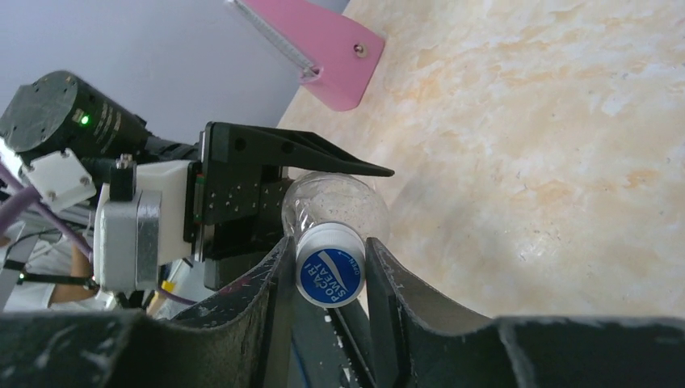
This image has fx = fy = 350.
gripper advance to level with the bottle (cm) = 3.3
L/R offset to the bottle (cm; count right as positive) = -0.7
